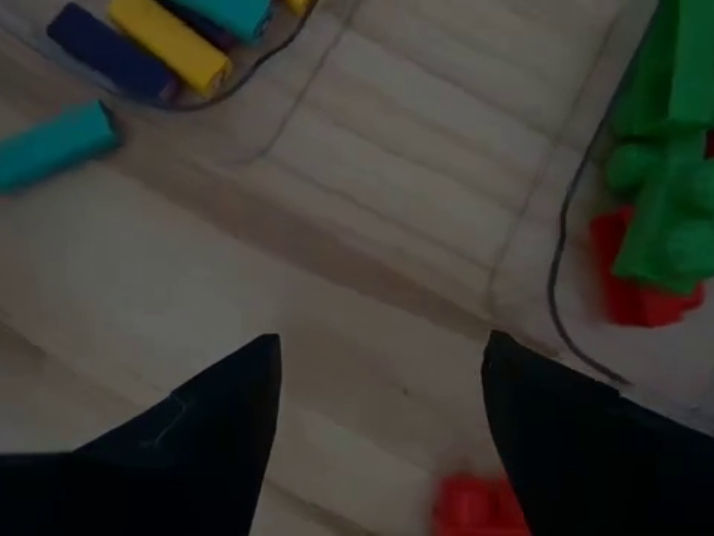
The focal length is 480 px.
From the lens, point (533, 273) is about 28 centimetres away.
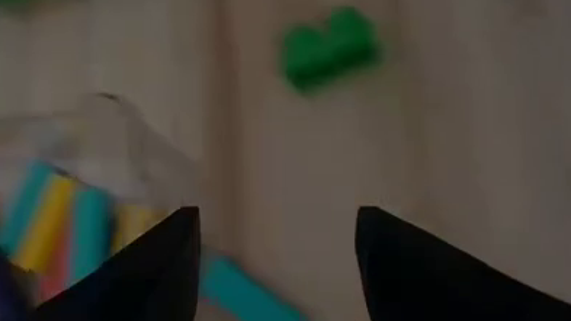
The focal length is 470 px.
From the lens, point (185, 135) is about 35 centimetres away.
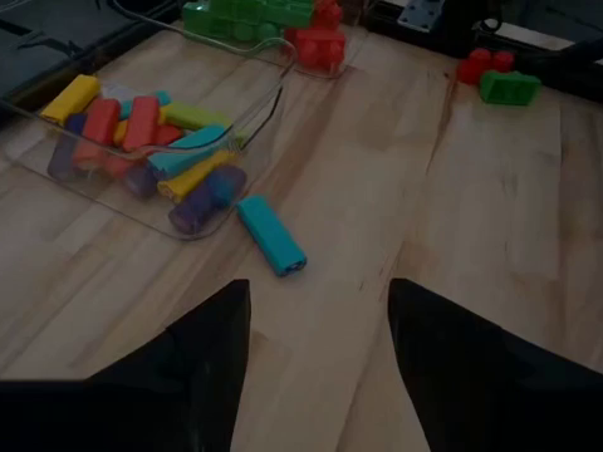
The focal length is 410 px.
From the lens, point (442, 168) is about 43 centimetres away.
